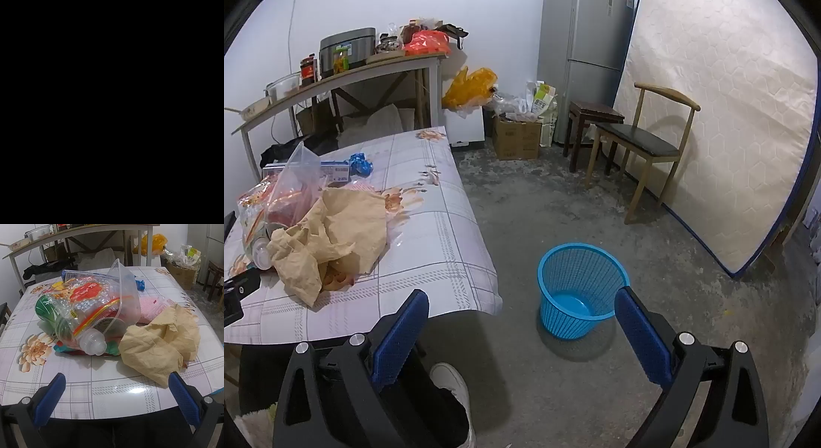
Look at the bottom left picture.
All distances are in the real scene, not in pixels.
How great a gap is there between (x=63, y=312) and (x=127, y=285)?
0.418ft

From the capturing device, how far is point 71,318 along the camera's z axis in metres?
0.20

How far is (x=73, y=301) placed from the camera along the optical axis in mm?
224

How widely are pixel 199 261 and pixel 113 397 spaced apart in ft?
6.34

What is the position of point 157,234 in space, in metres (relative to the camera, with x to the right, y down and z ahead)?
(0.640, -1.495, 1.366)

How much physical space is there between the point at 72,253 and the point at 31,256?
0.66 metres

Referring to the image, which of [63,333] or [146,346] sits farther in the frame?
[63,333]

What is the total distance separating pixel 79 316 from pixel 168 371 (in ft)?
0.53

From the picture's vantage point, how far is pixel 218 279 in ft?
3.11

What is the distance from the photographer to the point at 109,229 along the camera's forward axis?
608 mm

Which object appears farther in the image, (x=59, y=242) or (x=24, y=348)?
(x=59, y=242)

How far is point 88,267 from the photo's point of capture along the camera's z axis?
1155 millimetres

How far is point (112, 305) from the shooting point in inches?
7.94

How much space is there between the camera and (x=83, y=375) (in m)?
0.22

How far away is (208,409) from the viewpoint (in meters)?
0.05

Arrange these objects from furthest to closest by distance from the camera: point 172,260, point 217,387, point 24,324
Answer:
1. point 172,260
2. point 24,324
3. point 217,387

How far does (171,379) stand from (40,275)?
4.219 ft

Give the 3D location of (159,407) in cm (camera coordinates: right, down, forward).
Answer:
(7.1, 10.9, 16.8)

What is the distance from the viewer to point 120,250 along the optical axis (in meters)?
1.33

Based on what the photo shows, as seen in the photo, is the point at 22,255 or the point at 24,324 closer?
the point at 24,324

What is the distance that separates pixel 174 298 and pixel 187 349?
25.1 centimetres

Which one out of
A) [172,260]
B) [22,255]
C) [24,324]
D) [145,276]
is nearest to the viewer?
[24,324]

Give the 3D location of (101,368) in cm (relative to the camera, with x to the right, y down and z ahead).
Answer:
(-1.8, 5.9, 22.6)
